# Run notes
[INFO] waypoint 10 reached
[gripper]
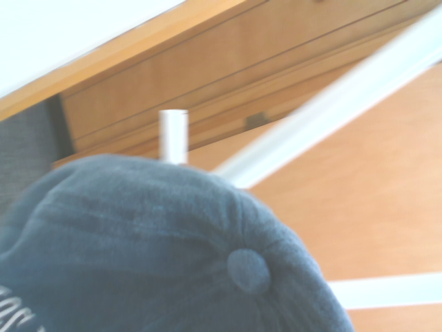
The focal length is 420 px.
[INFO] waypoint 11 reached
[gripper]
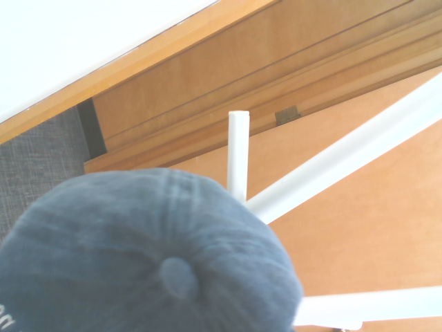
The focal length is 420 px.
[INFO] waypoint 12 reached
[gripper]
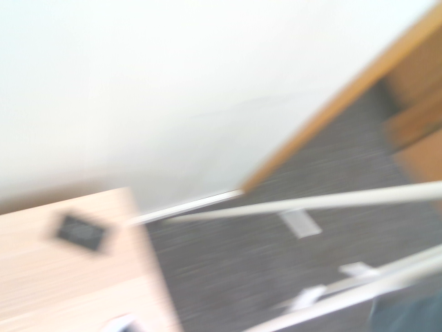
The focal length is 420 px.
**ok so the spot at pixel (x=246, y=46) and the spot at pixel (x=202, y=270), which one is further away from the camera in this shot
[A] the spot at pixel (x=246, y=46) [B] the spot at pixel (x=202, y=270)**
B

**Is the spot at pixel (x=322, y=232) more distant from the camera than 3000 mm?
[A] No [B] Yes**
A

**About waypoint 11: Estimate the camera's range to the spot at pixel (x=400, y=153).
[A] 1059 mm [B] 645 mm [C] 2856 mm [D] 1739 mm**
A

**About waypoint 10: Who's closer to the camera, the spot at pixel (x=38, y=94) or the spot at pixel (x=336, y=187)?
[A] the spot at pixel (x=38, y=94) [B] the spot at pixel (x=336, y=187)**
A

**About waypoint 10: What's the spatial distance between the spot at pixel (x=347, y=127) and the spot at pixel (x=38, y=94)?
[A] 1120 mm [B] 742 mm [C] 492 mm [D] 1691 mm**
B

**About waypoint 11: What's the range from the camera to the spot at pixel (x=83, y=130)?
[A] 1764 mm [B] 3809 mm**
A

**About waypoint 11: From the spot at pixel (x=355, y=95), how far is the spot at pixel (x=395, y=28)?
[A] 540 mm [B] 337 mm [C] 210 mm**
C

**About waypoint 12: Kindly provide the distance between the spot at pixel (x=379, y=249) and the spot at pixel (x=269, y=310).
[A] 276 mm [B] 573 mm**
B

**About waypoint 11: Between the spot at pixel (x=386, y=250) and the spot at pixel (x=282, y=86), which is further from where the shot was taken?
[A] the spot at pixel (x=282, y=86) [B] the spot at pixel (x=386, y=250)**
A

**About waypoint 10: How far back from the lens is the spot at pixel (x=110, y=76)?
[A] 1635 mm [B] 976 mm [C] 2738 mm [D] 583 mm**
A

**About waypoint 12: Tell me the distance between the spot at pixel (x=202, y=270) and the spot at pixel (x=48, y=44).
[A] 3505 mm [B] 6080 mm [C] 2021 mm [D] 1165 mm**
D

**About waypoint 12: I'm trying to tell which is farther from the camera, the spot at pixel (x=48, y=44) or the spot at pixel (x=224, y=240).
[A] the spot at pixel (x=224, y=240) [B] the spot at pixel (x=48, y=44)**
A

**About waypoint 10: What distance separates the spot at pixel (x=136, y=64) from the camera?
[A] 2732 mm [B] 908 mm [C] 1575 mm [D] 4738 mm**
C

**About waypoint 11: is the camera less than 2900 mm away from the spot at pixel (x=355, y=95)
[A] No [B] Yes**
B

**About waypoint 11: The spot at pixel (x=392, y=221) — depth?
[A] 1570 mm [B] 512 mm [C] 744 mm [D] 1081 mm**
D

